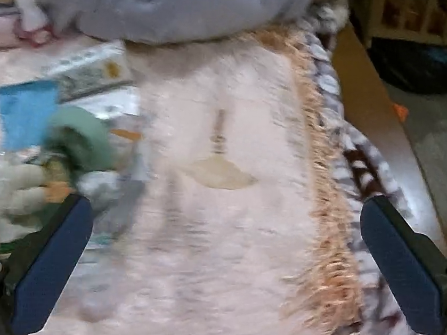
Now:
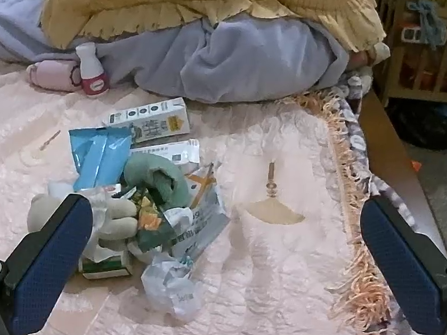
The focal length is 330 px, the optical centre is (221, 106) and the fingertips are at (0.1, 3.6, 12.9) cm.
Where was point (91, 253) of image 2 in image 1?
out of view
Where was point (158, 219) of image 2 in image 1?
[66, 190]
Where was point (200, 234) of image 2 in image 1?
[122, 205]
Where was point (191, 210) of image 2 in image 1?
[115, 174]
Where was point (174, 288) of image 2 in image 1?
[84, 277]
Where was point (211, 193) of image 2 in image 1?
[136, 152]
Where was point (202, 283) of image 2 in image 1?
[121, 268]
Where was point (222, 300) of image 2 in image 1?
[145, 290]
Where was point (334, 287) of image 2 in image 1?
[289, 275]
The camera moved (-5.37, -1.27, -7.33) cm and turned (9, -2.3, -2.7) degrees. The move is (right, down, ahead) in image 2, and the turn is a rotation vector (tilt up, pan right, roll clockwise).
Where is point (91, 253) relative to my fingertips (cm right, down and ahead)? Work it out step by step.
Match in image 1: out of view, so can't triangulate
Estimated depth ≈ 26.3 cm
Right of the camera ≈ -11.8 cm
Down from the camera ≈ 13.4 cm
From the fingertips = (right, down, depth) - fingertips = (-11.8, 13.4, 26.3) - (0.1, 3.6, 12.9) = (-11.9, 9.8, 13.4) cm
Would the fingertips close on that exact spot? no
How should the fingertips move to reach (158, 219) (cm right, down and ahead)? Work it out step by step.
Match in image 1: (66, 190)
Lens distortion: too large to triangulate
Estimated depth ≈ 29.2 cm
Right of the camera ≈ -5.8 cm
Down from the camera ≈ 10.5 cm
From the fingertips = (right, down, depth) - fingertips = (-5.8, 10.5, 29.2) - (0.1, 3.6, 12.9) = (-5.9, 6.9, 16.3) cm
Would the fingertips close on that exact spot? no
